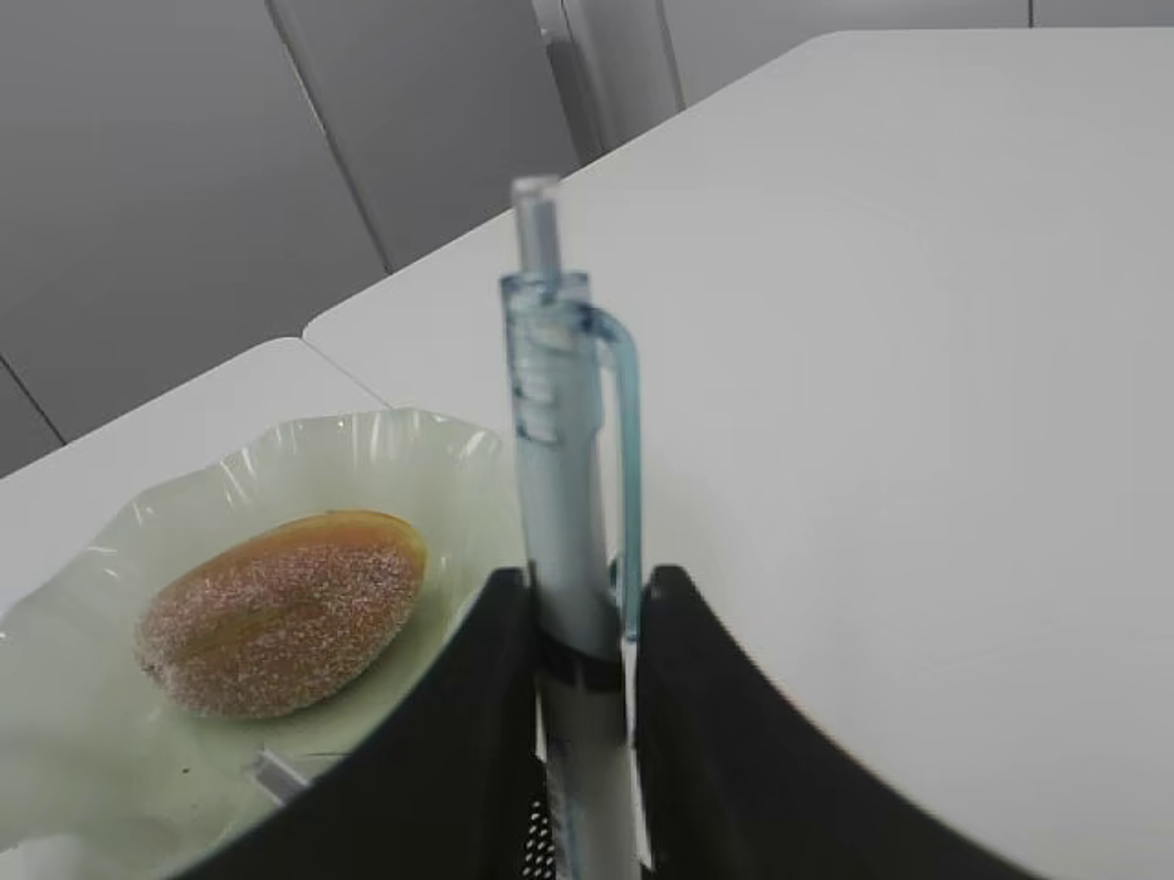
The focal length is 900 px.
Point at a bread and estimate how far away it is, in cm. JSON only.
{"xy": [281, 611], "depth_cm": 32.4}
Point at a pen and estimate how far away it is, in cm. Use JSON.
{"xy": [560, 461], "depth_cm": 10.4}
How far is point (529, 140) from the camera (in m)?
1.270
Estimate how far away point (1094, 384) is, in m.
0.377
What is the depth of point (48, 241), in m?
0.935
